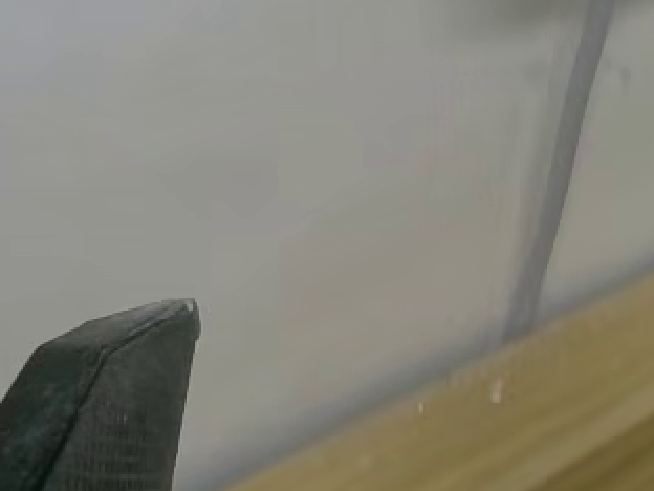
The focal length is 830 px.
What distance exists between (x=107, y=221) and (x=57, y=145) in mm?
24

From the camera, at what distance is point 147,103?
20.0 cm

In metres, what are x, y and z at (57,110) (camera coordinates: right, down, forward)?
(-0.059, -0.030, 0.191)

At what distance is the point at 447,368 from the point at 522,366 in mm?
30

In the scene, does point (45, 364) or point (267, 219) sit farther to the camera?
point (267, 219)

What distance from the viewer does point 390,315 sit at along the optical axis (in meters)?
0.287

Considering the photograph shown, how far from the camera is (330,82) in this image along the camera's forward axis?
0.221m

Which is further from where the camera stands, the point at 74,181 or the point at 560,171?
the point at 560,171

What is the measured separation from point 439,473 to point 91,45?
0.171 meters

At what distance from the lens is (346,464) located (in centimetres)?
27.9

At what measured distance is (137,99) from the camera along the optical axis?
0.198 meters

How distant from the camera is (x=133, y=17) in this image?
0.616 feet

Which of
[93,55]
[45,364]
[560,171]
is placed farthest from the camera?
[560,171]

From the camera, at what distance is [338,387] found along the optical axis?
0.967 ft

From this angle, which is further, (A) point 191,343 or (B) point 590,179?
(B) point 590,179

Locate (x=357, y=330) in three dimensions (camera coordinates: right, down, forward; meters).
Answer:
(0.011, 0.029, 0.283)

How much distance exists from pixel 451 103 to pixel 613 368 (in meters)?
0.127

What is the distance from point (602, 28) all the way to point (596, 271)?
0.115 m

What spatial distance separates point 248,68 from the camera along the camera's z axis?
0.207 meters

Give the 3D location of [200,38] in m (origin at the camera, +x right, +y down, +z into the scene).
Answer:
(-0.029, -0.048, 0.197)

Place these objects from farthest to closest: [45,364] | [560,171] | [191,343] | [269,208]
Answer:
1. [560,171]
2. [269,208]
3. [191,343]
4. [45,364]

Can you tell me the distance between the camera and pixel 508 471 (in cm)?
27.2

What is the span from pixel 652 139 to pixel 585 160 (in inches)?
1.39
